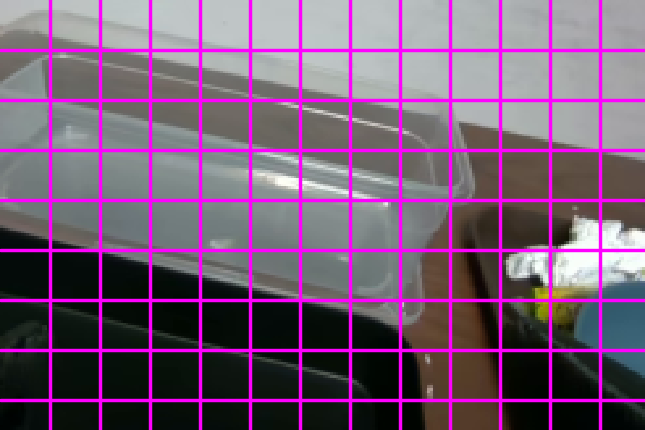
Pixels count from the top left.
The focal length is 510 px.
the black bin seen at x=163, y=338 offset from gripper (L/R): 62 mm to the left
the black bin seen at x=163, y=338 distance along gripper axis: 141 mm
